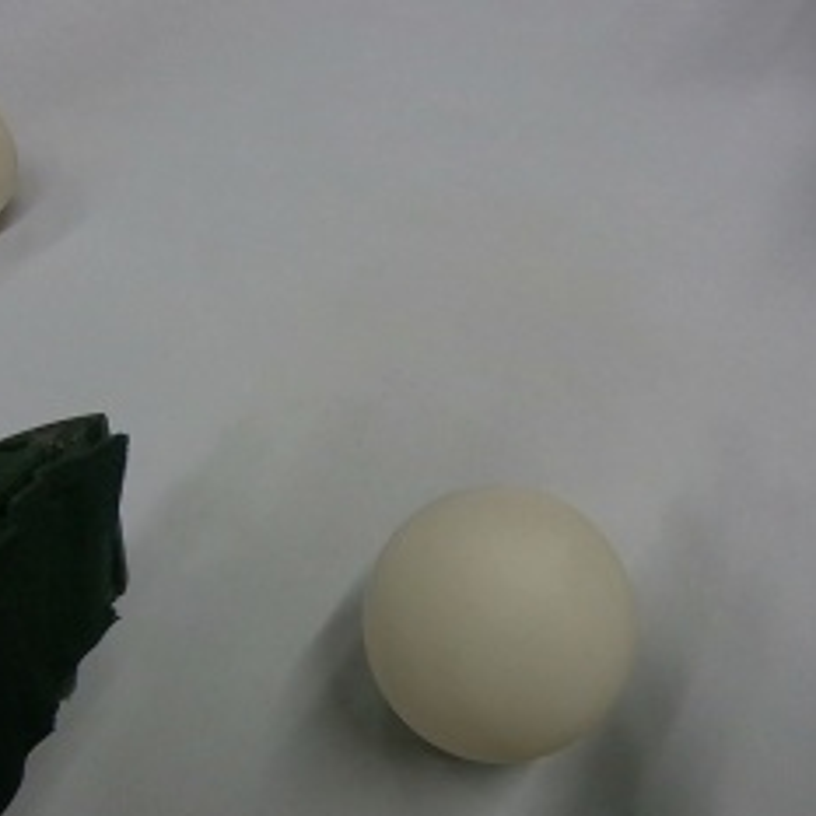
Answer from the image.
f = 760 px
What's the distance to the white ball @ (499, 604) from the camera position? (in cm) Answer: 9.6
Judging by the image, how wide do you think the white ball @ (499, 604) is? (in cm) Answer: 3.7
